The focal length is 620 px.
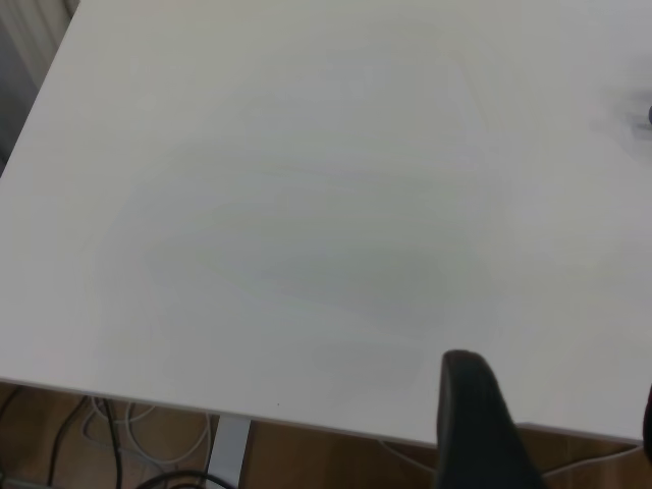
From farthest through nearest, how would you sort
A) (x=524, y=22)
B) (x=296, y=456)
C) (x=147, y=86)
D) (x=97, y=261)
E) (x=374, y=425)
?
(x=296, y=456), (x=524, y=22), (x=147, y=86), (x=97, y=261), (x=374, y=425)

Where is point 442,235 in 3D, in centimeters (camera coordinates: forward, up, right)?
(52.2, 1.4, 9.2)

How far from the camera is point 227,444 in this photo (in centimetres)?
129.5

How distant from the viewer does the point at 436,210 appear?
20.99 inches

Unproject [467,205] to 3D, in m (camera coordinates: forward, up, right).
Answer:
(0.536, 0.040, 0.115)

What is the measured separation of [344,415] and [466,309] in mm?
127

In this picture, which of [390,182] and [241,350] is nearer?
[241,350]

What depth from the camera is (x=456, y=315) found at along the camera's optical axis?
491 millimetres

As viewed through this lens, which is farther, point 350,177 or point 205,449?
point 205,449

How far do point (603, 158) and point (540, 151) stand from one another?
0.055 m

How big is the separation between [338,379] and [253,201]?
171 mm

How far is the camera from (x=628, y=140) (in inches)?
22.39

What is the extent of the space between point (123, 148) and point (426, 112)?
27.5cm

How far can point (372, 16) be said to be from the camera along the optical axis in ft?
2.077

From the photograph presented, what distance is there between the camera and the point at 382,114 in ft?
1.898

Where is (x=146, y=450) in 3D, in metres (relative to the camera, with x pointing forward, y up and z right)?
(1.341, -0.425, -0.398)

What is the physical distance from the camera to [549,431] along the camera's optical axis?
1.501ft

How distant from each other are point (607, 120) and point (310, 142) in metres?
0.274

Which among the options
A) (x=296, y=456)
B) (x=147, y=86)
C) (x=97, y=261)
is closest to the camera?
(x=97, y=261)

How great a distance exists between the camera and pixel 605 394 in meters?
0.464

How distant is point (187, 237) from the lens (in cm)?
51.8

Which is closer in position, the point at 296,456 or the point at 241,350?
the point at 241,350

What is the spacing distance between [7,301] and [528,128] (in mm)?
464
